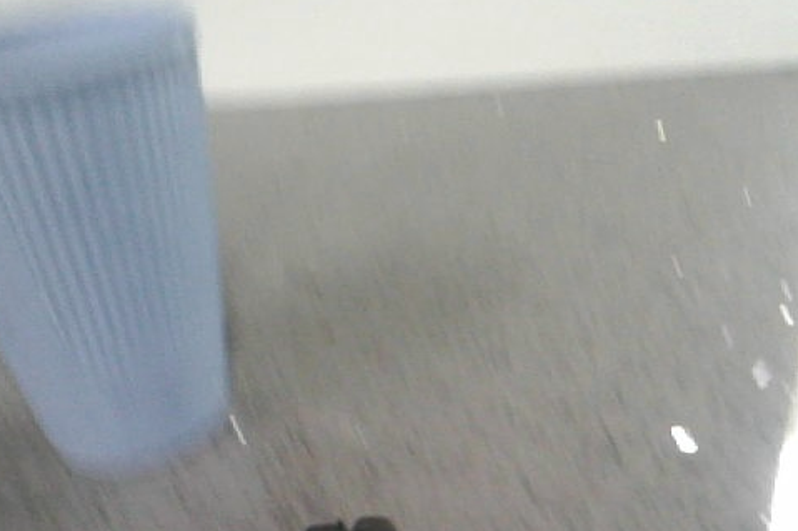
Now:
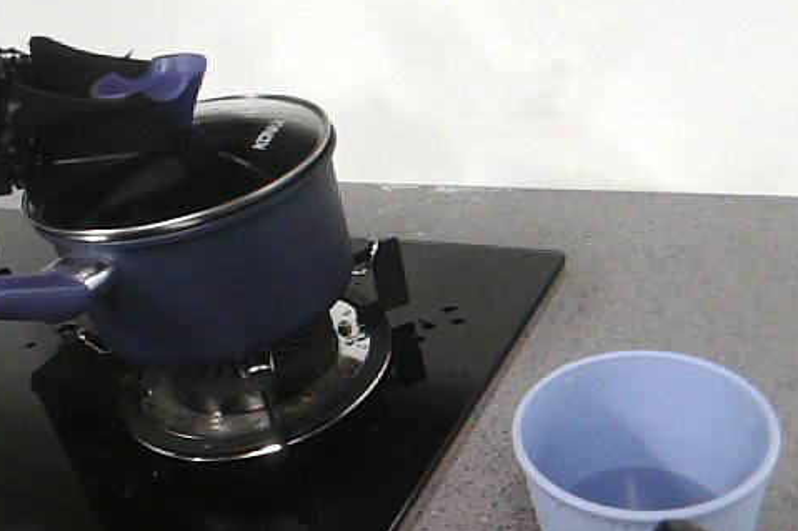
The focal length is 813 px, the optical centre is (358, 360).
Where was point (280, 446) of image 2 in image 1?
out of view
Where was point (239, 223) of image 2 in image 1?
out of view
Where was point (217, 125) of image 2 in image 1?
out of view
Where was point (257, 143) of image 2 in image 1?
out of view
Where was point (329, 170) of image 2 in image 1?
out of view
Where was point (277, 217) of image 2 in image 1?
out of view
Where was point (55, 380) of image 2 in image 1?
out of view
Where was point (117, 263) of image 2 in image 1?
out of view
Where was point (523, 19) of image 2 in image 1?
out of view
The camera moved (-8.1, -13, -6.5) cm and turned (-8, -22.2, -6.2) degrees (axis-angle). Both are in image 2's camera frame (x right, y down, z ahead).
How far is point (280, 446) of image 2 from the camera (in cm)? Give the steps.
In image 1: out of view, so can't triangulate
Depth: about 45.0 cm
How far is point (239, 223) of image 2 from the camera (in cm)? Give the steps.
In image 1: out of view, so can't triangulate
Depth: about 38.7 cm
